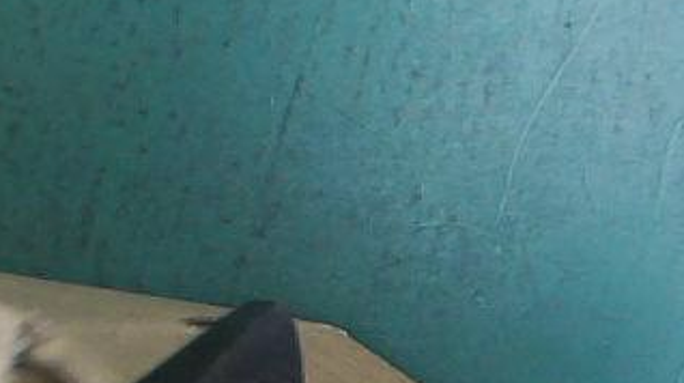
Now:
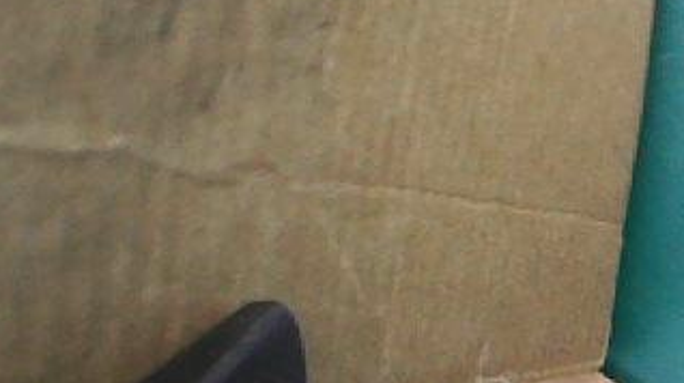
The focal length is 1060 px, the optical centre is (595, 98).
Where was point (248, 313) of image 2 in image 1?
on the gripper
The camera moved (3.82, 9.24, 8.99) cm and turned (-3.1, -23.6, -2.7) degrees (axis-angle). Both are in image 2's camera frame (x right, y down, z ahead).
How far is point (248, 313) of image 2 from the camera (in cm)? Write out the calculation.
In image 1: it moves with the camera, so can't triangulate
Depth ≈ 11.4 cm
